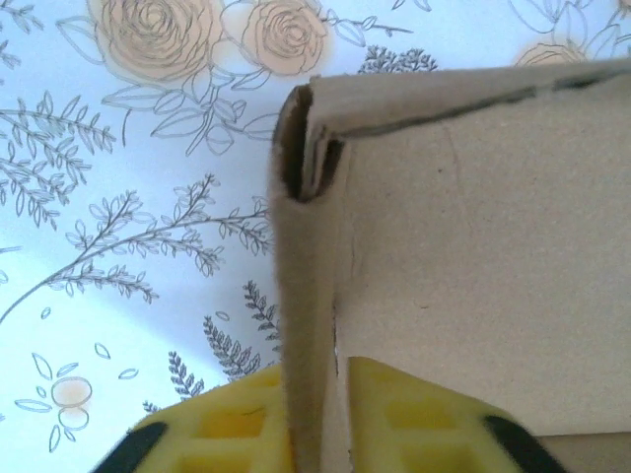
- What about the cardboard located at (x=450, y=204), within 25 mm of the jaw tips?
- No.
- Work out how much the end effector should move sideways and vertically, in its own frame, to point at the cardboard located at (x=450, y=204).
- 38 mm right, 30 mm up.
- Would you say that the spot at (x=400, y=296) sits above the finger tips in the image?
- Yes.
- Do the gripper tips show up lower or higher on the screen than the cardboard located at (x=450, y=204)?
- Lower.
